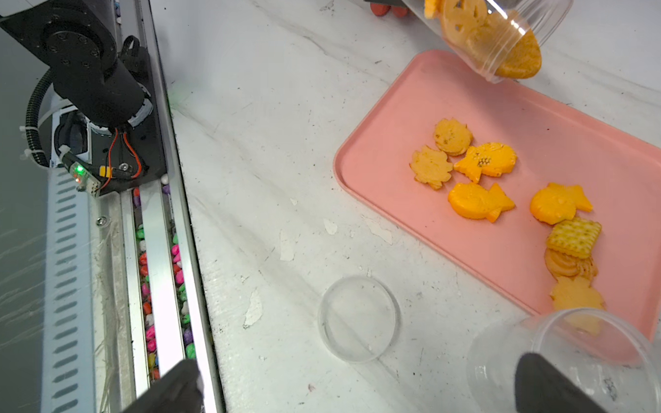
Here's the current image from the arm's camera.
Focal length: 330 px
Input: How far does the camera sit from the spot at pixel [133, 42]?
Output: approx. 429 mm
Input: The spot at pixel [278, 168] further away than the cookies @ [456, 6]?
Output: yes
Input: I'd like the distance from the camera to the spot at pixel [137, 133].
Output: approx. 387 mm
